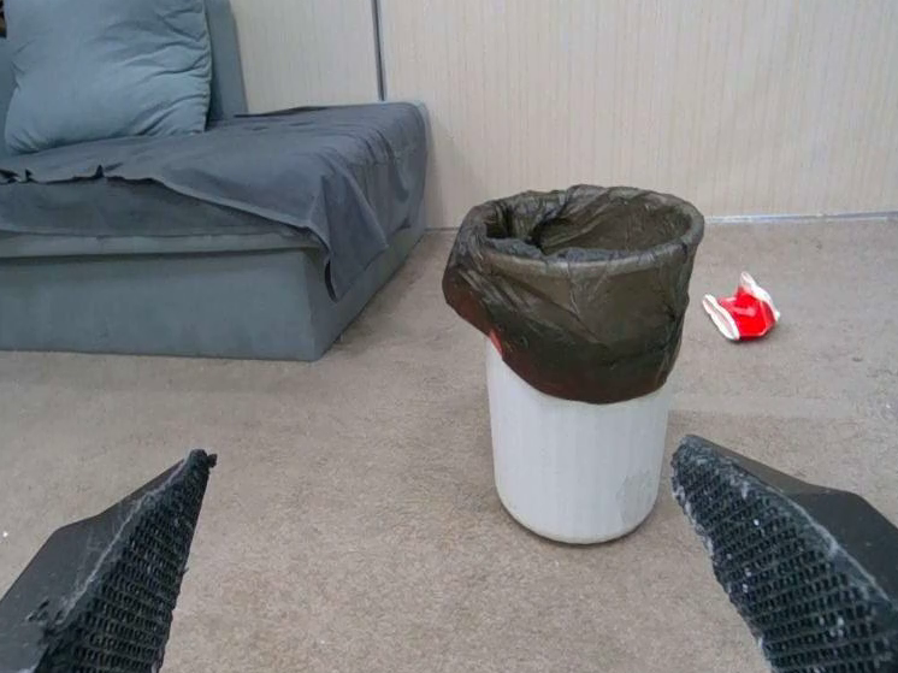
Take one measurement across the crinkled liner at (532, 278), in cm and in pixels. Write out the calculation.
True size ≈ 24.0 cm
Opposite edges: (449, 261), (683, 311)
Size in pixels = √((683 − 449)² + (311 − 261)²) = 239 px
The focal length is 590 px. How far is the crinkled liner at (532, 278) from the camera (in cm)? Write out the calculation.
Distance = focal length × true size / size in pixels = 590 × 24.0 / 239 = 59.2 cm
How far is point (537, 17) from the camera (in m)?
1.477
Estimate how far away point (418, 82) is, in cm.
162.6
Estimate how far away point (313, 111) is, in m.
1.601
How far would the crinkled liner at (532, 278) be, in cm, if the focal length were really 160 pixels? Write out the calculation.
Distance = focal length × true size / size in pixels = 160 × 24.0 / 239 = 16.1 cm
